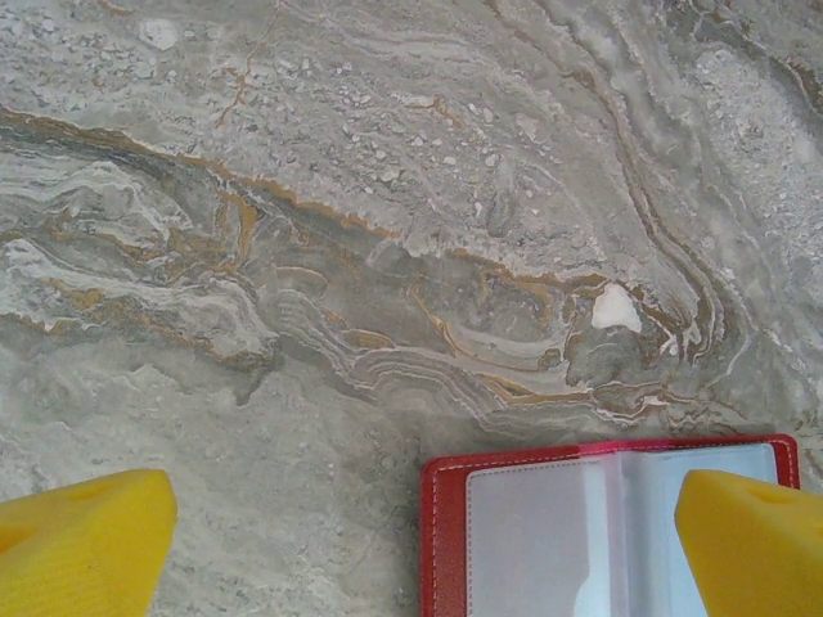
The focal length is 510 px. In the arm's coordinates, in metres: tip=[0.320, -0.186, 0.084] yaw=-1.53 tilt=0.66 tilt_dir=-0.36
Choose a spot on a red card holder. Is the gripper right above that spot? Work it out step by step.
Red card holder: at (444, 549)
Going straight down, the gripper lands at: (361, 453)
Error right in the image ~ 0.025 m
Error up in the image ~ -0.029 m
Image right, in the arm's axes = (cos(yaw), sin(yaw)) = (cos(-1.53), sin(-1.53)) = (0.041, -0.999)
Image up, in the arm's axes = (-sin(yaw), cos(yaw)) = (0.999, 0.041)
Move = error right * image right + error up * image up = 0.025 * (0.041, -0.999) + (-0.029) * (0.999, 0.041) = (-0.028, -0.026) m
Goal = tip + move = (0.320, -0.186) + (-0.028, -0.026) = (0.292, -0.212) m
Distance to move = sqrt((-0.028)**2 + (-0.026)**2) = 0.038 m
Lined up (within 0.02 m)? 0.038 >= 0.02, so no
